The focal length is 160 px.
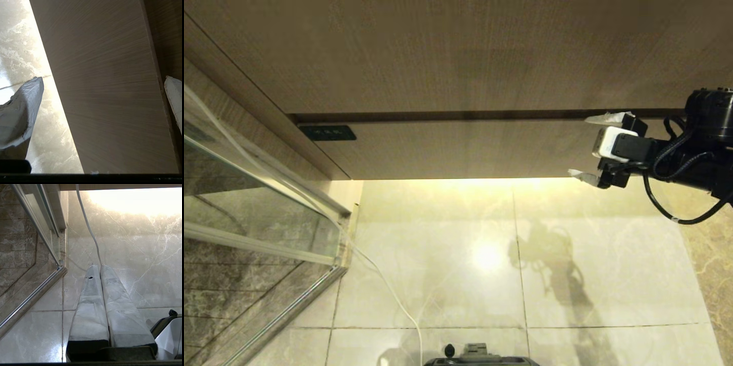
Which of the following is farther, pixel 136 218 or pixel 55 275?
pixel 136 218

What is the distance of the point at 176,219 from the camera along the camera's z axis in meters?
0.759

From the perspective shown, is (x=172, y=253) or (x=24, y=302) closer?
(x=24, y=302)

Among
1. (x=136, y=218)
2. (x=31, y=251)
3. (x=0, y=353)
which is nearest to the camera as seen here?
(x=0, y=353)

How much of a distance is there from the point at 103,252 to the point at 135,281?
184mm

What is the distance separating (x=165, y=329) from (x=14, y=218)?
0.728m

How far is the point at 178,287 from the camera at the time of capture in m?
0.674

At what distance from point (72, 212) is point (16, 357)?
2.119 feet

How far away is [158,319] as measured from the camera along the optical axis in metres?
0.635

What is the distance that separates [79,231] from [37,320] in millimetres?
414

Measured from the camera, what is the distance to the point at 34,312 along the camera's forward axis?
2.030ft

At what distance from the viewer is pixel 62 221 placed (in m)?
0.632

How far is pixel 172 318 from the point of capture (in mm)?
415

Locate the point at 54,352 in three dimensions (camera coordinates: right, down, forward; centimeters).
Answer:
(-13.5, 28.6, 58.2)

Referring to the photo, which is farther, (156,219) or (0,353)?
(156,219)

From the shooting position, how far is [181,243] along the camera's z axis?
2.387 feet

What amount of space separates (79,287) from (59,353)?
0.257 m

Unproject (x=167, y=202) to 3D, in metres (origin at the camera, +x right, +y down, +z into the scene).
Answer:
(0.355, -0.341, 0.783)

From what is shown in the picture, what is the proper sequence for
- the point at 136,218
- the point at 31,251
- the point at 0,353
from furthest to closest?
the point at 136,218
the point at 31,251
the point at 0,353

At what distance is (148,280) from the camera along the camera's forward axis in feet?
2.223

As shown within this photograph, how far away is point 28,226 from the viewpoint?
2.333 ft

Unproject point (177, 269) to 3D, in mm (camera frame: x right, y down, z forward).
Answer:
(358, -24, 695)

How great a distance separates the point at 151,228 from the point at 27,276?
1.892ft
